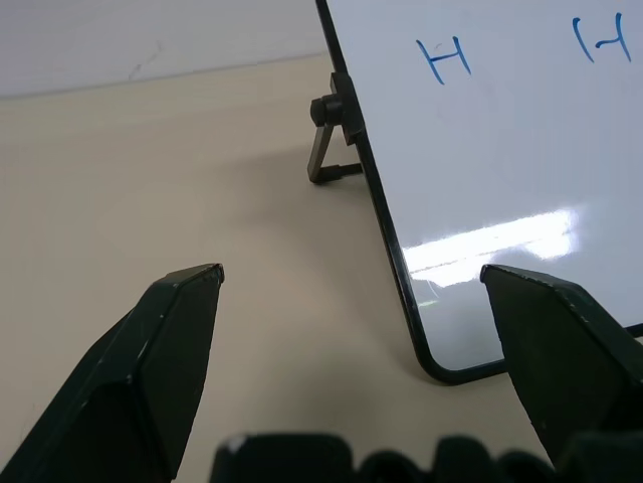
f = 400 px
* **measured depth of point (602, 90):** 17 cm
* **distance from camera to point (398, 76):** 17 cm
* **depth order point (620, 41) vs point (575, 315) - farther:** Point (620, 41)
* **d(point (398, 76), point (575, 315)):** 13 cm
* **point (636, 145) z-depth:** 16 cm
* **d(point (602, 90), point (267, 205)):** 19 cm
